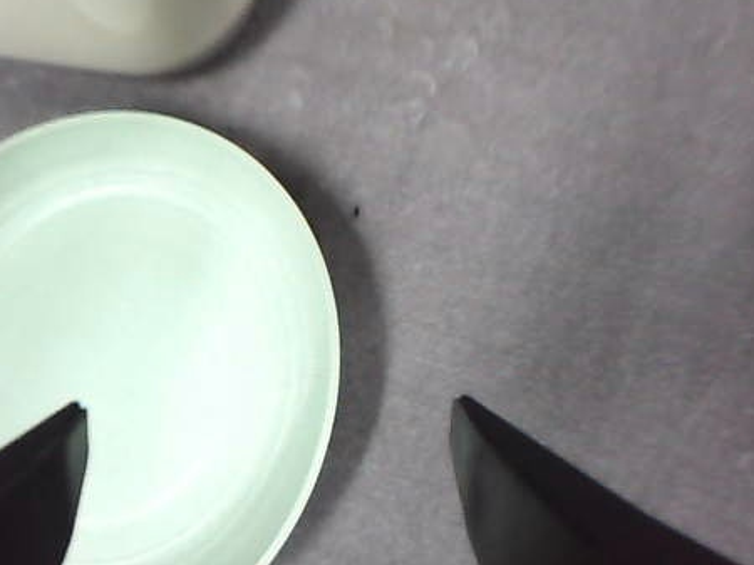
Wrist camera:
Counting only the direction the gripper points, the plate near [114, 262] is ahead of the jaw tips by 180 mm.
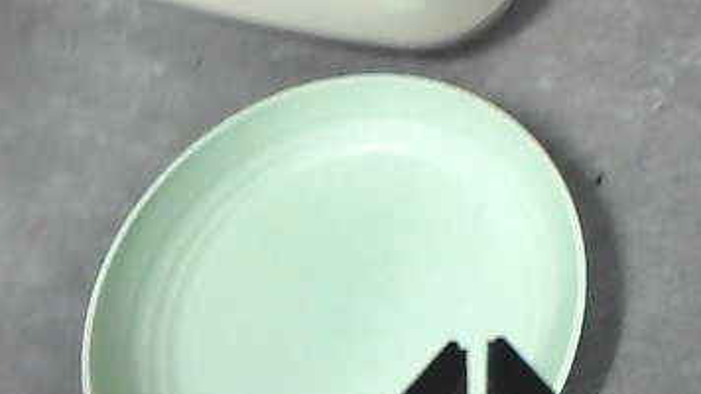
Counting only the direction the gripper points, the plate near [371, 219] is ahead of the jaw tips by 239 mm.
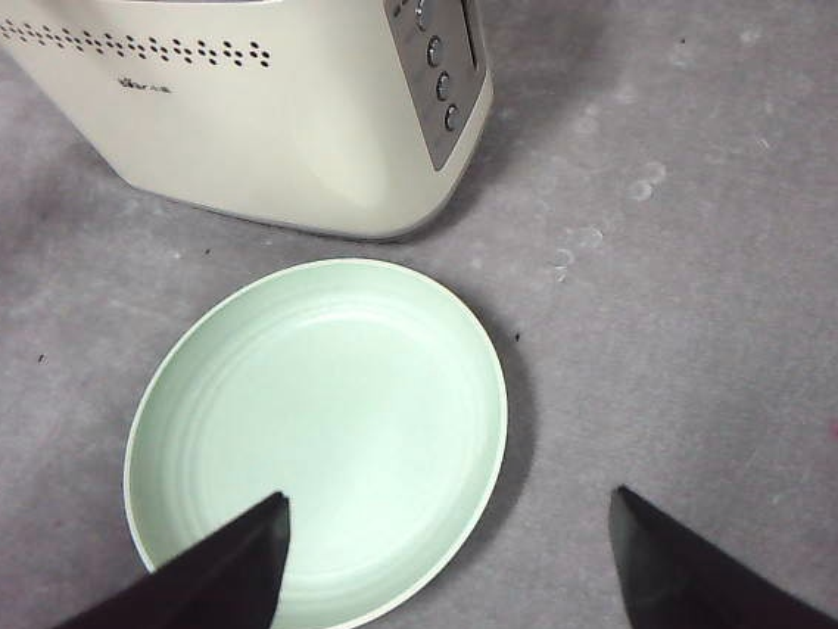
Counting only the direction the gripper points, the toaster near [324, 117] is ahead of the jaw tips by 225 mm.
